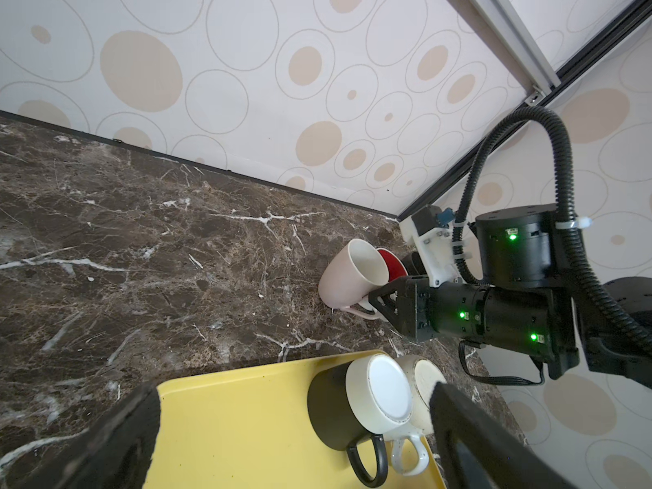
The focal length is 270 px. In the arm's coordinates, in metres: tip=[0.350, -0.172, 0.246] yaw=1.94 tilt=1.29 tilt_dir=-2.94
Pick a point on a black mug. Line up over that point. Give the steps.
Black mug: at (358, 393)
Spot straight below the gripper: (157, 483)
Offset right in the image ~ 0.165 m
Offset up in the image ~ 0.069 m
Image right, in the arm's axes = (cos(yaw), sin(yaw)) = (cos(1.94), sin(1.94)) = (-0.361, 0.933)
Image up, in the arm's axes = (-sin(yaw), cos(yaw)) = (-0.933, -0.361)
Move = offset right * image right + offset up * image up = 0.165 * (-0.361, 0.933) + 0.069 * (-0.933, -0.361) = (-0.124, 0.129) m
Target = tip + move = (0.350, -0.172) + (-0.124, 0.129) = (0.226, -0.043) m
Distance to move = sqrt((-0.124)**2 + 0.129**2) = 0.179 m
Lined up already (within 0.02 m)? 0.179 >= 0.02, so no
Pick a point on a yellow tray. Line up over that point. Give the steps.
Yellow tray: at (236, 437)
Spot straight below the gripper: (157, 483)
Offset right in the image ~ 0.066 m
Offset up in the image ~ 0.038 m
Image right, in the arm's axes = (cos(yaw), sin(yaw)) = (cos(1.94), sin(1.94)) = (-0.361, 0.933)
Image up, in the arm's axes = (-sin(yaw), cos(yaw)) = (-0.933, -0.361)
Move = offset right * image right + offset up * image up = 0.066 * (-0.361, 0.933) + 0.038 * (-0.933, -0.361) = (-0.059, 0.048) m
Target = tip + move = (0.350, -0.172) + (-0.059, 0.048) = (0.291, -0.124) m
Distance to move = sqrt((-0.059)**2 + 0.048**2) = 0.076 m
Lined up already (within 0.02 m)? 0.076 >= 0.02, so no
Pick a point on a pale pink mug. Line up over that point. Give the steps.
Pale pink mug: at (355, 274)
Spot straight below the gripper: (157, 483)
Offset right in the image ~ 0.183 m
Offset up in the image ~ 0.221 m
Image right, in the arm's axes = (cos(yaw), sin(yaw)) = (cos(1.94), sin(1.94)) = (-0.361, 0.933)
Image up, in the arm's axes = (-sin(yaw), cos(yaw)) = (-0.933, -0.361)
Move = offset right * image right + offset up * image up = 0.183 * (-0.361, 0.933) + 0.221 * (-0.933, -0.361) = (-0.272, 0.091) m
Target = tip + move = (0.350, -0.172) + (-0.272, 0.091) = (0.078, -0.081) m
Distance to move = sqrt((-0.272)**2 + 0.091**2) = 0.287 m
Lined up already (within 0.02 m)? 0.287 >= 0.02, so no
